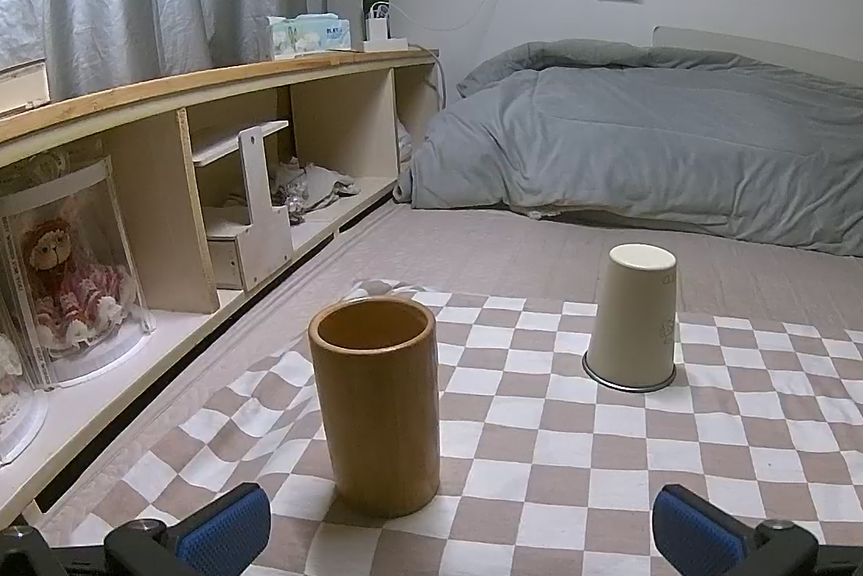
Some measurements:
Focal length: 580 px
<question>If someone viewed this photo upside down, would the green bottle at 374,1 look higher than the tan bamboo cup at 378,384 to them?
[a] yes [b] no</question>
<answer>b</answer>
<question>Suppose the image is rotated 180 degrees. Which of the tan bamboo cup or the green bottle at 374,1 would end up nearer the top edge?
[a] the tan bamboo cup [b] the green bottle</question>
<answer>a</answer>
